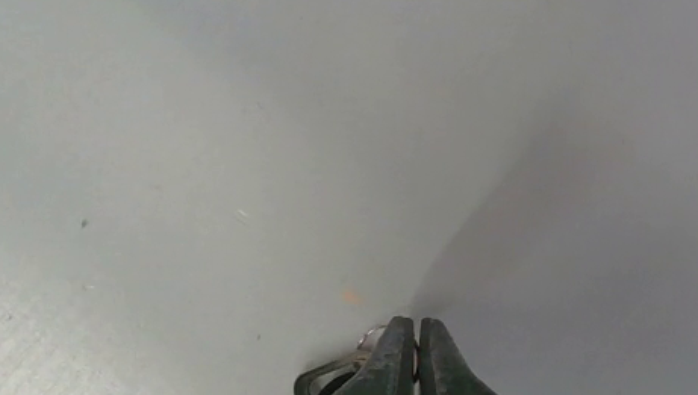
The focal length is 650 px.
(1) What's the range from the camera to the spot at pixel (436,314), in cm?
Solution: Around 15.5 centimetres.
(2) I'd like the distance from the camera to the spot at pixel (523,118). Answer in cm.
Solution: Around 15.9 centimetres.
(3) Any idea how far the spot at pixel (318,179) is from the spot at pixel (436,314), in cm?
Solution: Around 4.3 centimetres.
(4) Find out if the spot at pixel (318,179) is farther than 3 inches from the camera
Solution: Yes.
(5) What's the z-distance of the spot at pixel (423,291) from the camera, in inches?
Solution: Around 6.1 inches.
